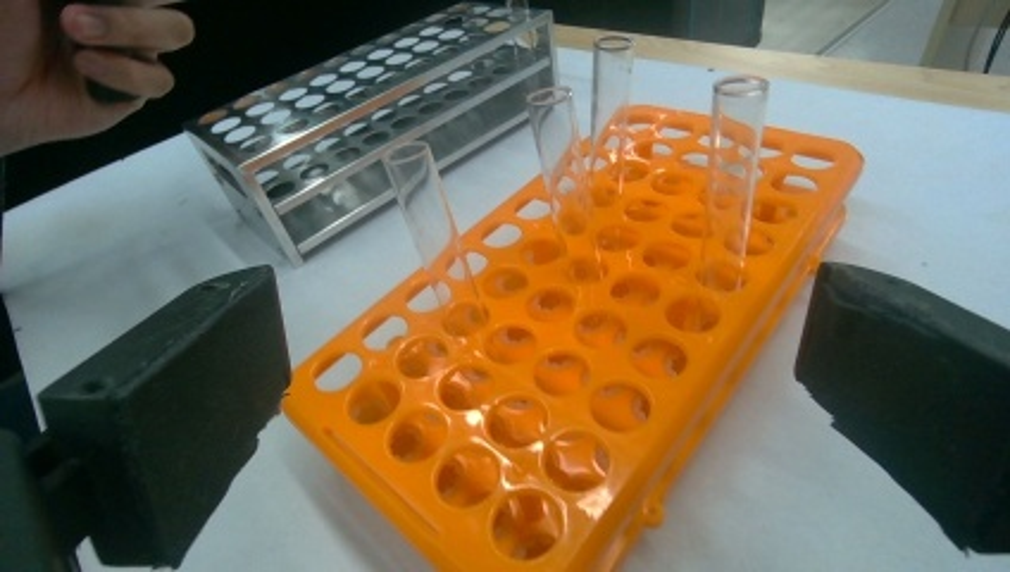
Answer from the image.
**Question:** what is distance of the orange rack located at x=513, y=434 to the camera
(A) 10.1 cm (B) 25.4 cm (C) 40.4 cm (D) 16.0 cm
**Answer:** D

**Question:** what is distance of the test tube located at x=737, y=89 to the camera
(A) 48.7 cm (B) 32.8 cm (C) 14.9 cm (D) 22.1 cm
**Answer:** C

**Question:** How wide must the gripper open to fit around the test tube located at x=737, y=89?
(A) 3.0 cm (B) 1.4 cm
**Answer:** B

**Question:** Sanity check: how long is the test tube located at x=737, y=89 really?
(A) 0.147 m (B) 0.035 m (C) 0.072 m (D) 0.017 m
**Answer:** C

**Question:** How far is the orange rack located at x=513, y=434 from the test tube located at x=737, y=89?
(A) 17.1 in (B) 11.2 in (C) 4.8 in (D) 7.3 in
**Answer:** C

